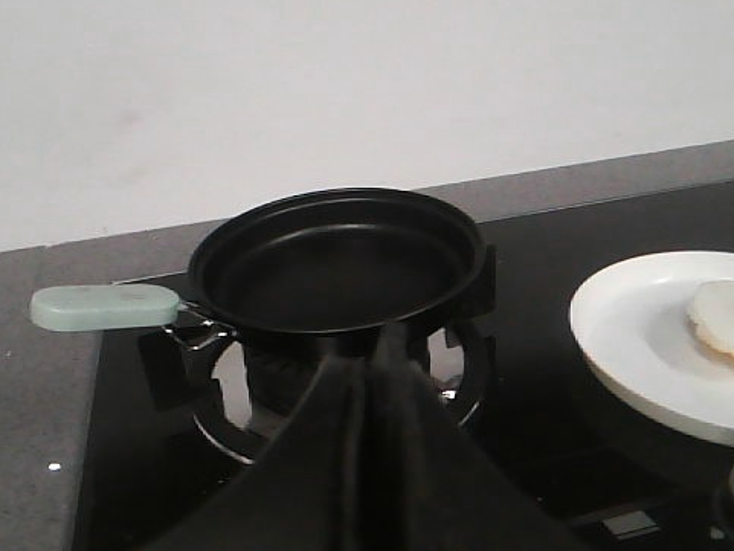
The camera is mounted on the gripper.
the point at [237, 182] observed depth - 67.9 centimetres
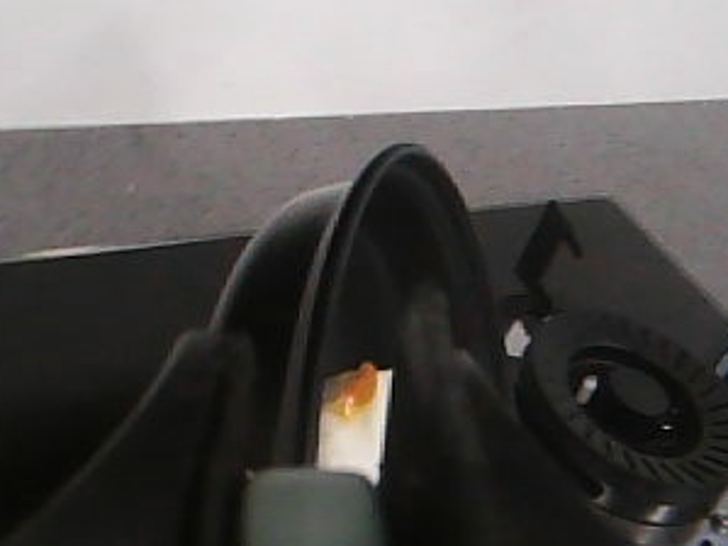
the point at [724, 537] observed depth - 57.1 centimetres
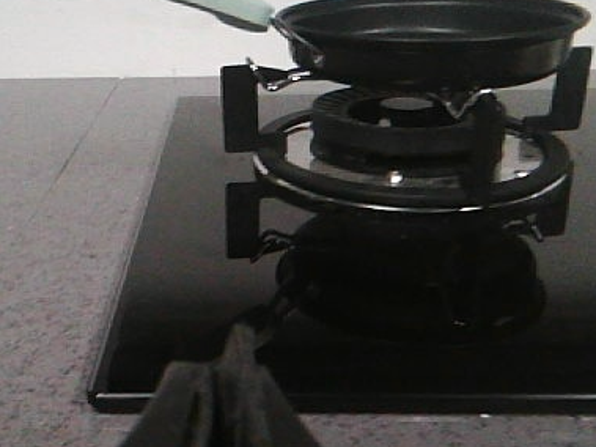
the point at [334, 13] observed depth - 49.5 centimetres
